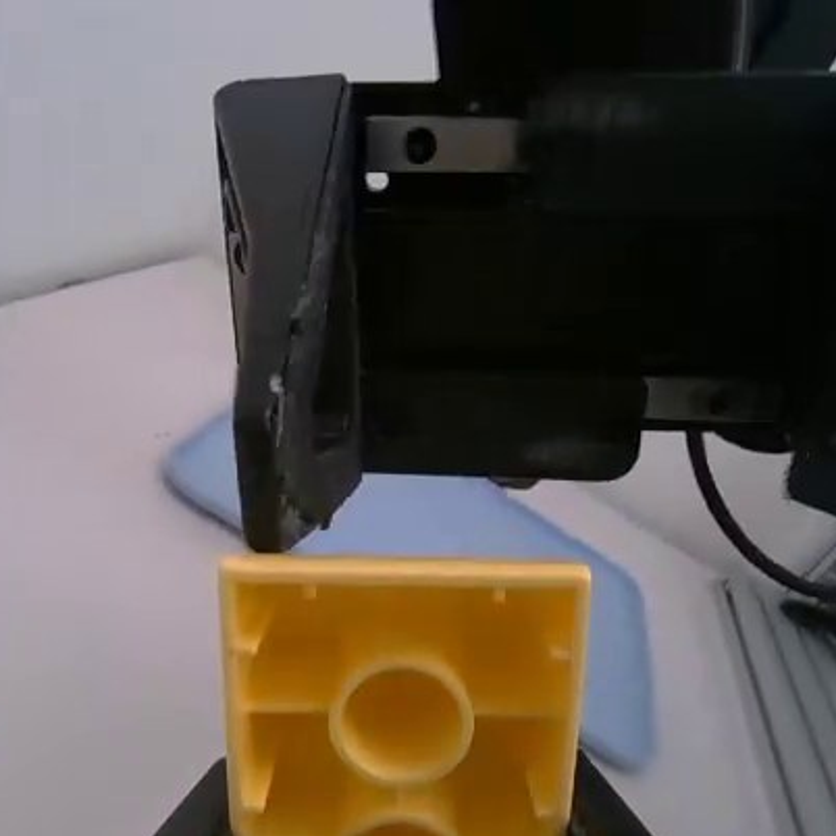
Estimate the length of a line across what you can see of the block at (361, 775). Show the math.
Physical size ≈ 3.2 cm
Edge pixels: (227, 775), (572, 775)
Size in pixels = 572 - 227 = 345 px
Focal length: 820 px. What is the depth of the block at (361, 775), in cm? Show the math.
Distance = focal length * physical size / size in pixels = 820 * 3.2 / 345 = 7.6 cm
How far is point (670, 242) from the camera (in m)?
0.14
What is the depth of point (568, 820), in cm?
7.5
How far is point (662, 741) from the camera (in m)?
0.58
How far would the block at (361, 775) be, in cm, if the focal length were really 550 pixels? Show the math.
Distance = focal length * physical size / size in pixels = 550 * 3.2 / 345 = 5.1 cm
